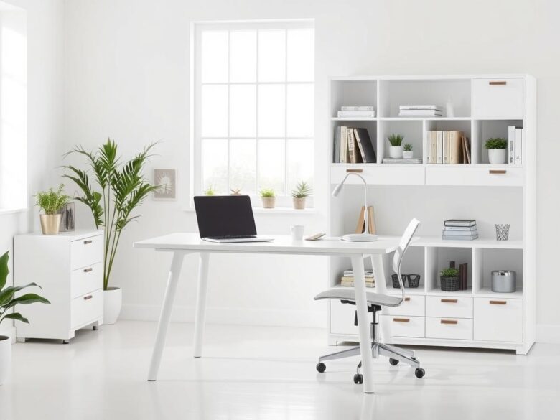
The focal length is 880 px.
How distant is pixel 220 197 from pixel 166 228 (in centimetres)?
171

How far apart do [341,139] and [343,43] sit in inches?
34.5

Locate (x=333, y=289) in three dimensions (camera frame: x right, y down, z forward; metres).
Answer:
(0.33, 0.50, 5.46)

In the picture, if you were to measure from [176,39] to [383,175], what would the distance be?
2072 mm

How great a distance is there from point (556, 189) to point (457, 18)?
56.4 inches

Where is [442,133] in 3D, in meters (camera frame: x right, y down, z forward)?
(1.12, -0.53, 6.08)

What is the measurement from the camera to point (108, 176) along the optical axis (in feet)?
22.8

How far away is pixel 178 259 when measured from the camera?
17.1ft

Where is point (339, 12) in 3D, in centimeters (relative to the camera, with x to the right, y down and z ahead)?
(45, -150, 665)

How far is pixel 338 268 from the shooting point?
6.42 meters

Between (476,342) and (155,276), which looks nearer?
(476,342)

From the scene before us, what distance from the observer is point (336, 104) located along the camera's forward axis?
6325mm

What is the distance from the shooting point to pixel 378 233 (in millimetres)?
6621

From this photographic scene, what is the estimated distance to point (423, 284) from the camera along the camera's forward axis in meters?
6.46

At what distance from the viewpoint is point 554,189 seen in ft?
20.6

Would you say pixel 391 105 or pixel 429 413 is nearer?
pixel 429 413

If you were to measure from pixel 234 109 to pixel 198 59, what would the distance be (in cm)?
50

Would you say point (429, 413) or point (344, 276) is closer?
point (429, 413)

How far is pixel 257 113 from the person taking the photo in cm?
698

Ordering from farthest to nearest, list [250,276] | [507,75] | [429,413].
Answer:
[250,276] → [507,75] → [429,413]

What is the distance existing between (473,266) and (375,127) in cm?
127

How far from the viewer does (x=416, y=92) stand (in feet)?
21.2

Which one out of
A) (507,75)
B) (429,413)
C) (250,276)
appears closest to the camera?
(429,413)
